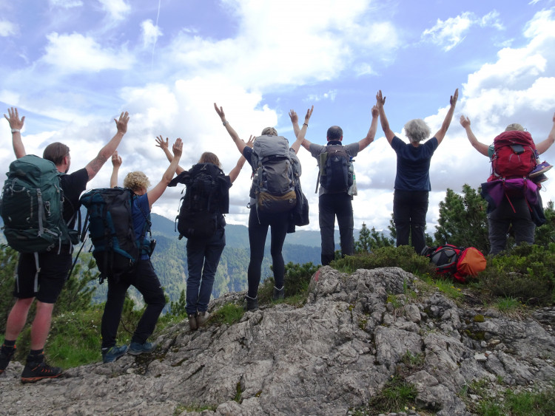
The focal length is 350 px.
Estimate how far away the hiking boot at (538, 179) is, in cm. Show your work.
Endpoints: (532, 181), (546, 176)
Physical size ≈ 25.7 cm
Size in the image = √((546 - 532)² + (181 - 176)²) = 15 px
Depth = focal length · physical size / size in the image = 350 · 25.7 / 15 = 599.7 cm
